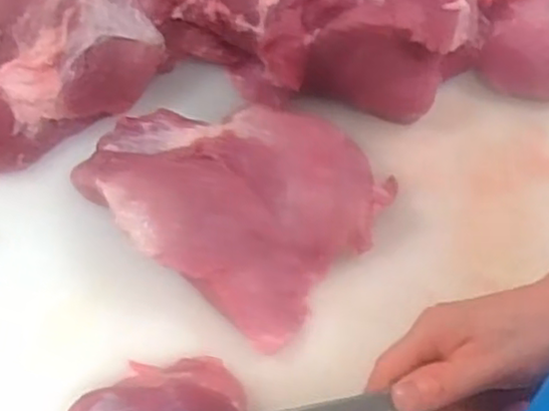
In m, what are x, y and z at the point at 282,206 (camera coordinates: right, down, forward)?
(0.007, 0.000, 0.608)

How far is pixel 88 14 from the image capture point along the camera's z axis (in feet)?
2.346

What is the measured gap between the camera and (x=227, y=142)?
64.9cm

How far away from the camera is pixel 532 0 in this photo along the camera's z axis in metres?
0.696

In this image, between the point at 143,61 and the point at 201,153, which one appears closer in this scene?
the point at 201,153

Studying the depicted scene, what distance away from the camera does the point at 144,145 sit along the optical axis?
0.657 metres

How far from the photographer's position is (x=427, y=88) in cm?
66.4

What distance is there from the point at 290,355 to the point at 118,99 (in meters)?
0.318

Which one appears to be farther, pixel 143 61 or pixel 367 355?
pixel 143 61

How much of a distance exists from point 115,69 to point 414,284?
0.353m

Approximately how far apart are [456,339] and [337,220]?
20.2 cm

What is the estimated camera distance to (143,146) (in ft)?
2.157

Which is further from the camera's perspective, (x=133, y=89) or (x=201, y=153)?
(x=133, y=89)

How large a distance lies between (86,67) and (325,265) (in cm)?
30.5

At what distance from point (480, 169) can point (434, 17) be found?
0.502 ft

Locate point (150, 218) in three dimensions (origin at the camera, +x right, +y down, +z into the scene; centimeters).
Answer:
(-10.2, 1.0, 58.1)

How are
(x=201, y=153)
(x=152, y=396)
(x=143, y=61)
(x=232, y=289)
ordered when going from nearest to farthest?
(x=152, y=396)
(x=232, y=289)
(x=201, y=153)
(x=143, y=61)

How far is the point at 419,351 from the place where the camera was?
0.446 metres

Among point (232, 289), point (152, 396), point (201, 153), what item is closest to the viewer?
point (152, 396)

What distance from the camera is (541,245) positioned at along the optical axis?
63.0 centimetres

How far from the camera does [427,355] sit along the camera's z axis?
44.4 cm

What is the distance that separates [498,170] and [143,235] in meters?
0.334

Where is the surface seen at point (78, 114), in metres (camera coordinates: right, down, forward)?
(-0.195, -0.091, 0.706)
